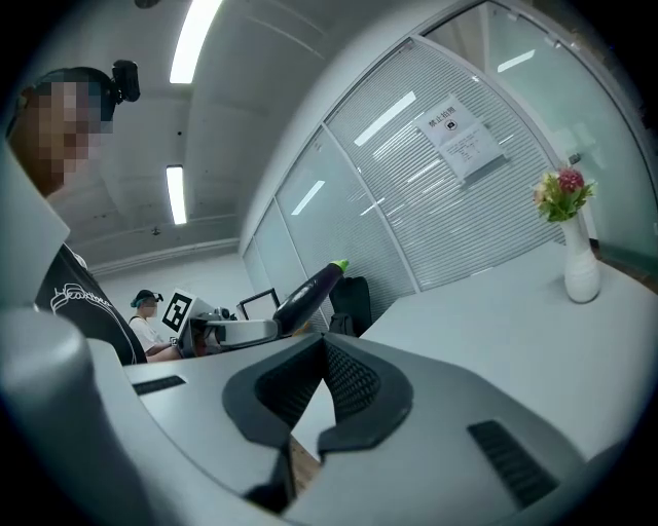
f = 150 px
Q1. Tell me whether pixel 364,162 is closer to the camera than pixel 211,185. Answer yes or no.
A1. yes

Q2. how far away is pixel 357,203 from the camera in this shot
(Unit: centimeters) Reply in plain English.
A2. Along the camera's viewing axis, pixel 357,203 is 118.9 cm out.

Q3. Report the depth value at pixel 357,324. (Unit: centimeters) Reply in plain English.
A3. The picture puts pixel 357,324 at a depth of 116.0 cm.

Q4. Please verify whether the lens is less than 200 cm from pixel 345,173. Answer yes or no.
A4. yes

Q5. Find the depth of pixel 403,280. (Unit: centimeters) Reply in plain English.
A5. Pixel 403,280 lies at roughly 105.6 cm from the camera.

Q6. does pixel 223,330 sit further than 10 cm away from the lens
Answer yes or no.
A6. yes

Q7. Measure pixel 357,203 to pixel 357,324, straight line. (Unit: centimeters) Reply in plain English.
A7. The distance of pixel 357,203 from pixel 357,324 is about 95.4 cm.

